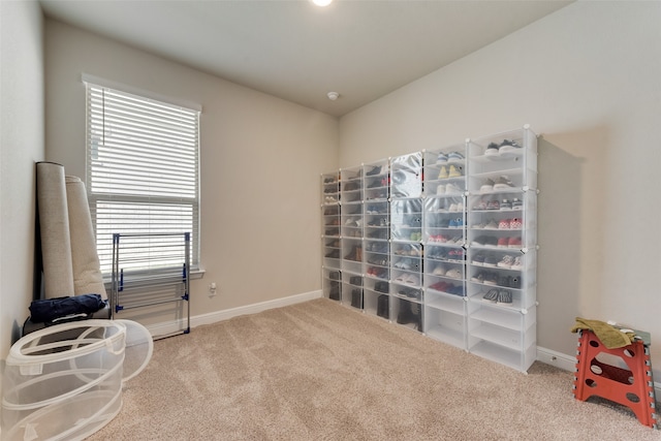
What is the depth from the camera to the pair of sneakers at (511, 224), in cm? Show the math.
Edges: (498, 223), (522, 223)
True span across the line of sight: about 18.4 cm
Span in the image = 522 - 498 = 24 px
Focal length: about 270 px
Depth = focal length * true span / span in the image = 270 * 18.4 / 24 = 207.0 cm
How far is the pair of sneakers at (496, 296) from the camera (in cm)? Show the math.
Edges: (483, 295), (512, 298)
True span across the line of sight: about 23.5 cm
Span in the image = sqrt((512 - 483)^2 + (298 - 295)^2) = 29 px
Depth = focal length * true span / span in the image = 270 * 23.5 / 29 = 218.8 cm
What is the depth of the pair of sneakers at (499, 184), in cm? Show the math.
Edges: (479, 188), (514, 185)
True span across the line of sight: about 28.4 cm
Span in the image = sqrt((514 - 479)^2 + (188 - 185)^2) = 35 px
Depth = focal length * true span / span in the image = 270 * 28.4 / 35 = 219.1 cm
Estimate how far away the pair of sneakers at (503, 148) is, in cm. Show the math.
Edges: (485, 149), (521, 147)
True span across the line of sight: about 28.9 cm
Span in the image = sqrt((521 - 485)^2 + (149 - 147)^2) = 36 px
Depth = focal length * true span / span in the image = 270 * 28.9 / 36 = 216.8 cm
